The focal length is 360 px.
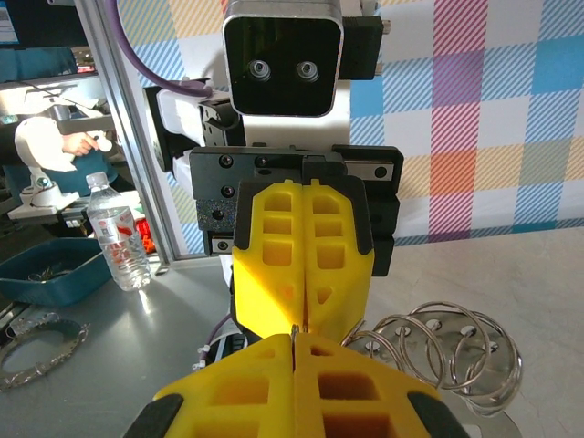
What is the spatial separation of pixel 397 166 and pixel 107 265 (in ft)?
2.224

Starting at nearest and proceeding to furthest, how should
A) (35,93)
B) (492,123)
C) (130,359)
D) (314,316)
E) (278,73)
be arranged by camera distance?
1. (314,316)
2. (278,73)
3. (130,359)
4. (492,123)
5. (35,93)

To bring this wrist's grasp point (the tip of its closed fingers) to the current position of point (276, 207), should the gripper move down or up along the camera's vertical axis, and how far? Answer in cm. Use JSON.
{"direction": "up", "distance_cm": 4.0}

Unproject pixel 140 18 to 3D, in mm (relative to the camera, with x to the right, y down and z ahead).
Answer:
(-252, -344, 607)

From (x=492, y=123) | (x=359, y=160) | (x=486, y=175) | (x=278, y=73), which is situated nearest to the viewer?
(x=278, y=73)

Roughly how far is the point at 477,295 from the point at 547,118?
37.3cm

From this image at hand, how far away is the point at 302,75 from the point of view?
132 millimetres

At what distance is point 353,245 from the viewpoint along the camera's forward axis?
0.125 m

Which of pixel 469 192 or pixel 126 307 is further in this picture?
pixel 469 192

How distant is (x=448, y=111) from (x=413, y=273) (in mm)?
302

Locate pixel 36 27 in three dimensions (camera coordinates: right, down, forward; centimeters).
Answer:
(-47.8, -36.7, 67.8)

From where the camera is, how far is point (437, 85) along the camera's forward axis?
24.96 inches

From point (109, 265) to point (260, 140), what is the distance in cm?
60.7

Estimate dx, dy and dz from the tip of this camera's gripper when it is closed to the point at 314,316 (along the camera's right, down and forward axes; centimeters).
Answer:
(0.6, -0.6, 1.5)

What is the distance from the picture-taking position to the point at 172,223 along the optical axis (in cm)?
75.7

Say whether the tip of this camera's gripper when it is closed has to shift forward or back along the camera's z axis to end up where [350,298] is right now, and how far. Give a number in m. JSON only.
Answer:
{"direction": "forward", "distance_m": 0.023}

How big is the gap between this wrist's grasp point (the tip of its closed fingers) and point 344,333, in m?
0.031

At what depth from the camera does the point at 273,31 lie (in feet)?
0.394

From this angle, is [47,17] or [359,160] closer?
[359,160]

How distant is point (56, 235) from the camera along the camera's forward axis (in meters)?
1.163

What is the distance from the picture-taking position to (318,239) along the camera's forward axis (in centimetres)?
12.7

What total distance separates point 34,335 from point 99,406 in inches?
9.74

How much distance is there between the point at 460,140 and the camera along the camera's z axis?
674 millimetres

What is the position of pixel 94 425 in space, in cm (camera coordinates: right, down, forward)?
(-23.2, 24.7, 42.7)

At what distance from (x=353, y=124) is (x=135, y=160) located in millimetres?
421

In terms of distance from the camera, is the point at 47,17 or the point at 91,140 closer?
the point at 47,17

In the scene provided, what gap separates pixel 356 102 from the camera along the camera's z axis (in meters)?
0.650
